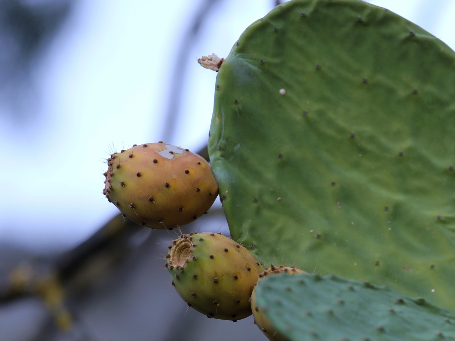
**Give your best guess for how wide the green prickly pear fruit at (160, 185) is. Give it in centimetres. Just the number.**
5.2

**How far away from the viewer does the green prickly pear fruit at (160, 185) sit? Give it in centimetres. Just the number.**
50.8

